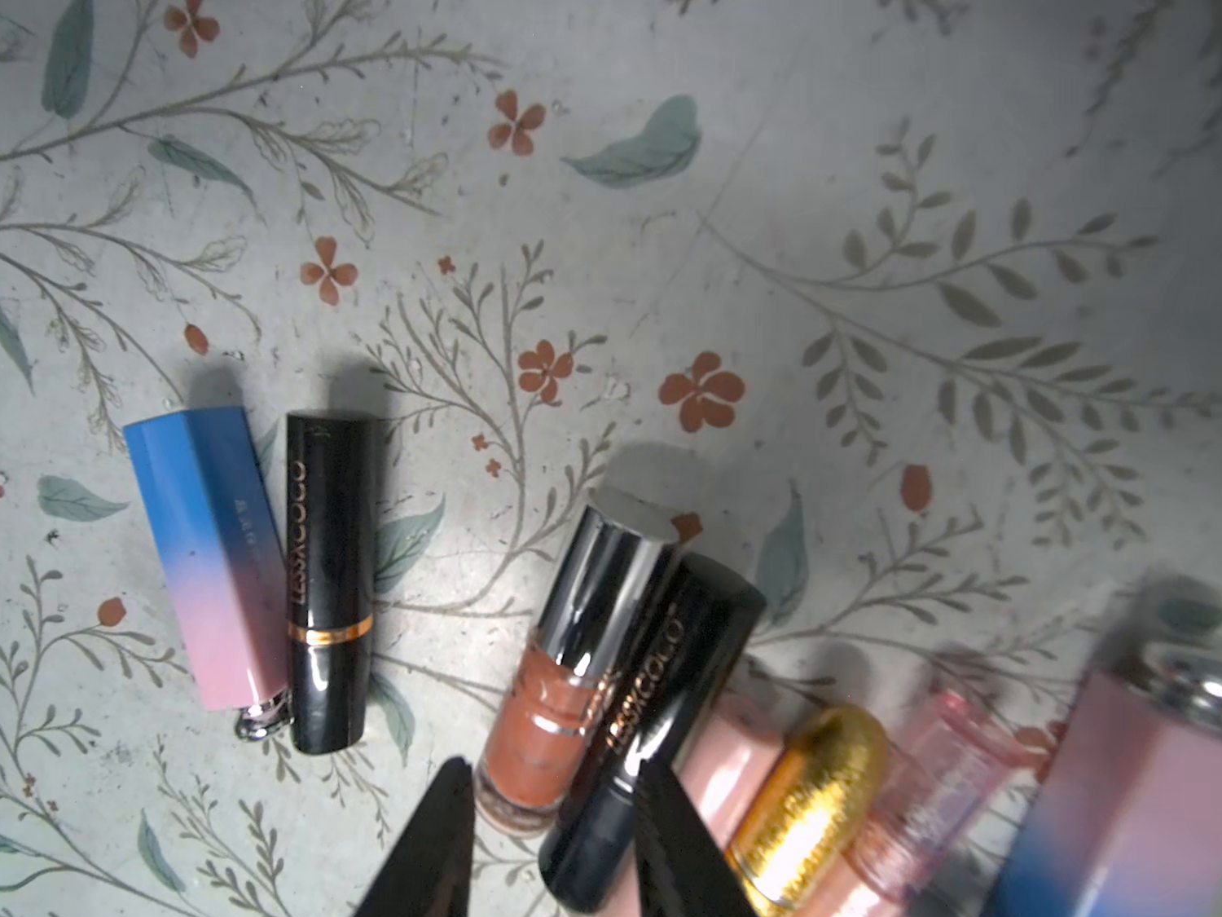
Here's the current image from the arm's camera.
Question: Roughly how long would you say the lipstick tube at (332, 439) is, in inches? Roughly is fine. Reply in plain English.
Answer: Measured along its longest side, the lipstick tube at (332, 439) is about 3 inches.

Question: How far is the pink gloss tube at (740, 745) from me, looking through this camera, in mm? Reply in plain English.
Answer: The camera is separated from the pink gloss tube at (740, 745) by 116 millimetres.

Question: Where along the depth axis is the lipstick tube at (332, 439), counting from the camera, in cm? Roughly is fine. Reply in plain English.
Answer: The lipstick tube at (332, 439) sits 12 centimetres from the camera.

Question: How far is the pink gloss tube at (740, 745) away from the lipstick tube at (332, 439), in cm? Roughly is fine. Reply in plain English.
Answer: The distance separating the pink gloss tube at (740, 745) and the lipstick tube at (332, 439) is roughly 11 centimetres.

